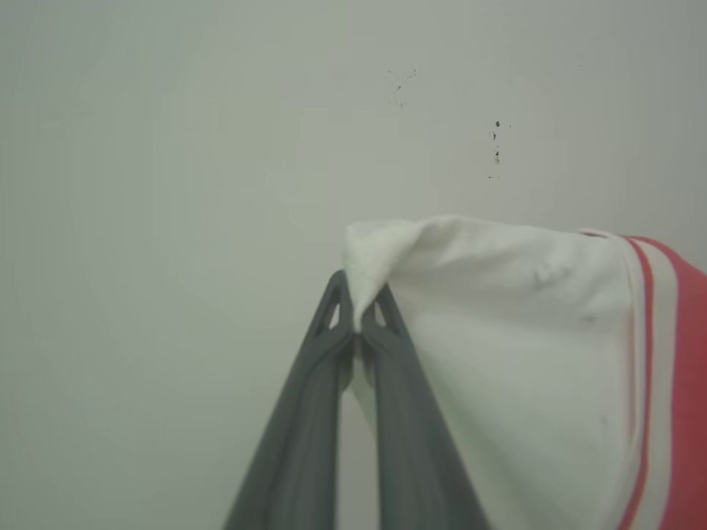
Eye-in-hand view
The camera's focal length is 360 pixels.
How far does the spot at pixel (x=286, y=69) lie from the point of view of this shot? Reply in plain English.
From the lens, the spot at pixel (x=286, y=69) is about 0.346 m away.

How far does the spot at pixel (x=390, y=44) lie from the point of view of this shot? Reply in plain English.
From the lens, the spot at pixel (x=390, y=44) is about 0.354 m away.

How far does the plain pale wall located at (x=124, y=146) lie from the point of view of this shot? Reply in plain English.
From the lens, the plain pale wall located at (x=124, y=146) is about 0.339 m away.

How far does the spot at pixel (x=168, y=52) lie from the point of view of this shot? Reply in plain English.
From the lens, the spot at pixel (x=168, y=52) is about 0.333 m away.

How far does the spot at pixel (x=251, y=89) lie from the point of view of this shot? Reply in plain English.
From the lens, the spot at pixel (x=251, y=89) is about 0.346 m away.

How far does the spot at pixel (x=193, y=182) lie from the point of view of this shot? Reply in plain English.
From the lens, the spot at pixel (x=193, y=182) is about 0.353 m away.

